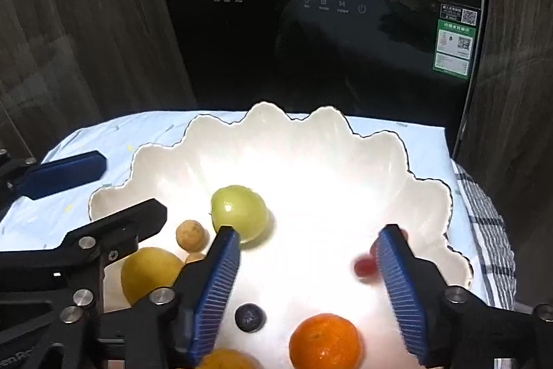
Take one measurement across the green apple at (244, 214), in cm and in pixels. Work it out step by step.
True size ~ 4.7 cm
Edges: (211, 200), (267, 224)
Apparent size = sqrt((267 - 211)**2 + (224 - 200)**2) = 61 px
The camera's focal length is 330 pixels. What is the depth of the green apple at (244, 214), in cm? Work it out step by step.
Distance from the camera = focal length * true size / apparent size = 330 * 4.7 / 61 = 25.4 cm
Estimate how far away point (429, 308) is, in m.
0.07
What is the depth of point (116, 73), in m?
0.60
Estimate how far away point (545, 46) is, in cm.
26.3
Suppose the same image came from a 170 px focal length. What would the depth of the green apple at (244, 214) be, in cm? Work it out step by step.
Distance from the camera = focal length * true size / apparent size = 170 * 4.7 / 61 = 13.1 cm
